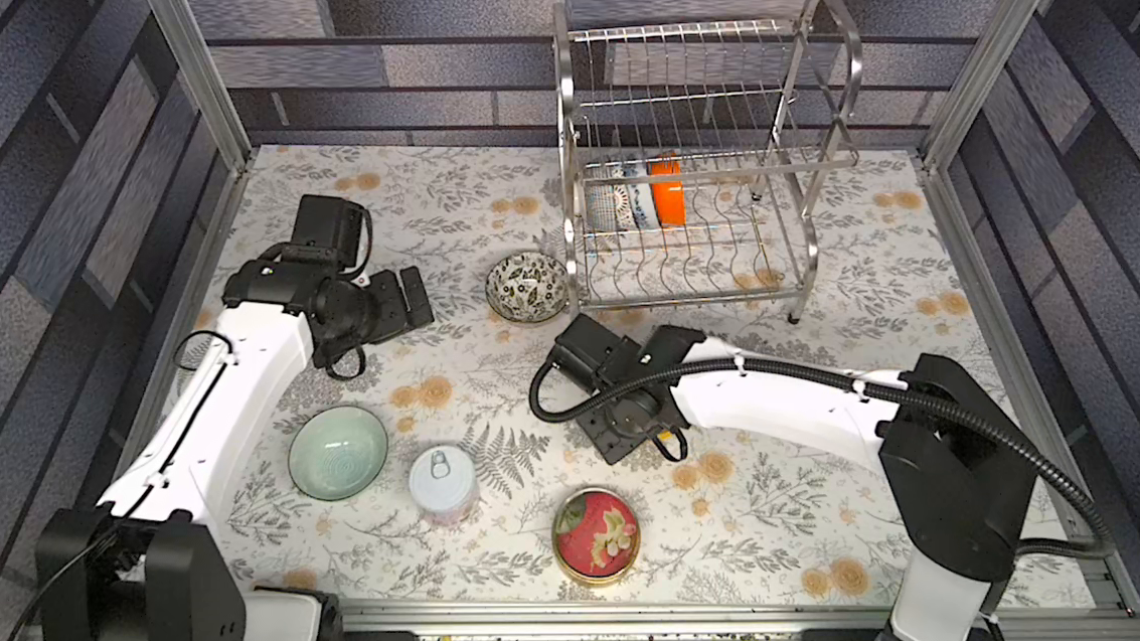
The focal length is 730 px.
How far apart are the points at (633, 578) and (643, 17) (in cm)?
75.0
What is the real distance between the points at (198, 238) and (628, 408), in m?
0.836
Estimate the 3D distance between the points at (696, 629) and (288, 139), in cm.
96.4
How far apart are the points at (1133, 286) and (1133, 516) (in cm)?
27.1
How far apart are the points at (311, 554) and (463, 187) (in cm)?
57.9
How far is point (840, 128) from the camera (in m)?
0.817
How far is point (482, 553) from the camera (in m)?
0.834
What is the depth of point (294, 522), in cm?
85.4
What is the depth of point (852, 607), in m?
0.806
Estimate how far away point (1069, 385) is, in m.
0.955
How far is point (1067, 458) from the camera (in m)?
0.954
